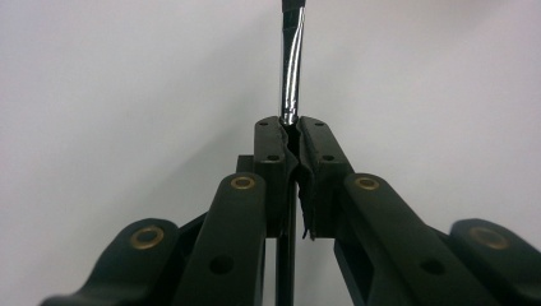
Estimate the real-world distance between the point at (272, 191) and the point at (523, 89). Answer in cm. Answer: Around 16.3 cm.
distance from camera to the point at (115, 22)? Answer in cm. Answer: Around 15.3 cm.
Which one is farther, camera-wise: the point at (324, 139) or the point at (523, 89)? Answer: The point at (523, 89).
Which one is closer up, the point at (272, 191) or the point at (388, 144)? Answer: The point at (272, 191).
Less than 6.3 cm between the lens and the point at (27, 185)? Answer: No.
how far away is the point at (384, 101) from the camera in this shot
Answer in cm. Answer: Around 14.9 cm.
What is the distance between the point at (324, 139) and the point at (115, 22), measured point to point? Answer in cm. Answer: Around 13.8 cm.
